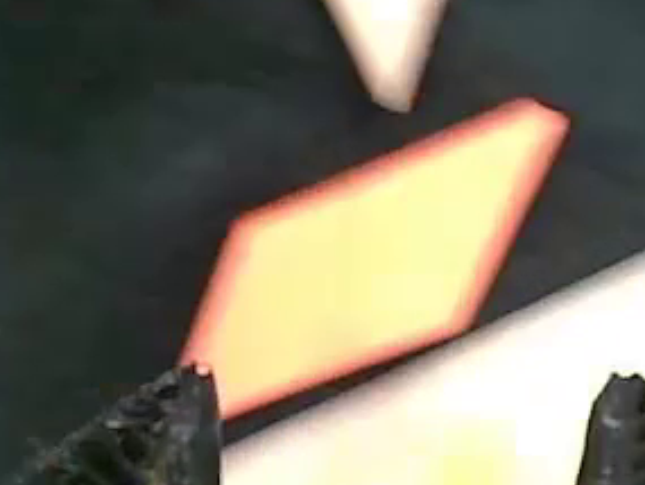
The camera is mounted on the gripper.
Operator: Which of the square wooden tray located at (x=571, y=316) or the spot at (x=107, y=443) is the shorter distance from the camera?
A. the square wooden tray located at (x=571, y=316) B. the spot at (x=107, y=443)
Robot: B. the spot at (x=107, y=443)
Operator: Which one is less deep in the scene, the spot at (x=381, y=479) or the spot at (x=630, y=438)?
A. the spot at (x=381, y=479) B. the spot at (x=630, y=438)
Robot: B. the spot at (x=630, y=438)
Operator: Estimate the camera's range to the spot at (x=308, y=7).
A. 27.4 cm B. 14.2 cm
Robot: B. 14.2 cm
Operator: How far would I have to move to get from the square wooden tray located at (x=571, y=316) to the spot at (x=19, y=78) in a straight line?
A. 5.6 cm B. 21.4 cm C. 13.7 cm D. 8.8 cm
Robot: D. 8.8 cm
